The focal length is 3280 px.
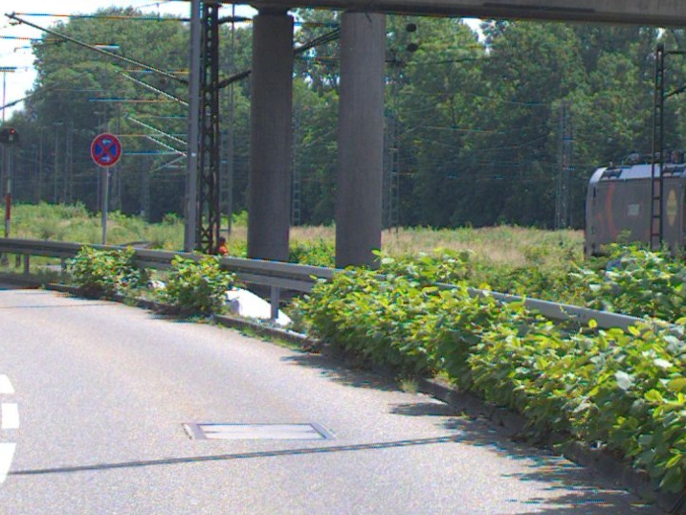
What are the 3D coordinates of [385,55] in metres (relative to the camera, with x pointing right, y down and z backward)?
(0.93, -4.38, -71.75)

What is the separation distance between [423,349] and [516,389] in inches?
195

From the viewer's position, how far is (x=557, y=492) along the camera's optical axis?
699 inches

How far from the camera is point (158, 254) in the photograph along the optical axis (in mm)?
54686

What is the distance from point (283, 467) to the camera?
1948 cm

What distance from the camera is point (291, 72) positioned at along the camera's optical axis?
3089 inches

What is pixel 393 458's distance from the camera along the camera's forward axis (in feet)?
66.0

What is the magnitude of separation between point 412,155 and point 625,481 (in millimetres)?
53756

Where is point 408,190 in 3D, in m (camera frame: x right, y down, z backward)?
(1.43, -1.46, -71.91)

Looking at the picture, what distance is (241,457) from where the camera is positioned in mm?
20234

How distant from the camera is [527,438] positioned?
71.2 feet

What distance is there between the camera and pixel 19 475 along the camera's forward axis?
1881 cm

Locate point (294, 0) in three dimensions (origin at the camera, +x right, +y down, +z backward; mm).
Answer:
(-1161, -6083, -78207)

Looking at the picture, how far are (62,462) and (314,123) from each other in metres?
59.1

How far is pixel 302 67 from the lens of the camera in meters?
78.4
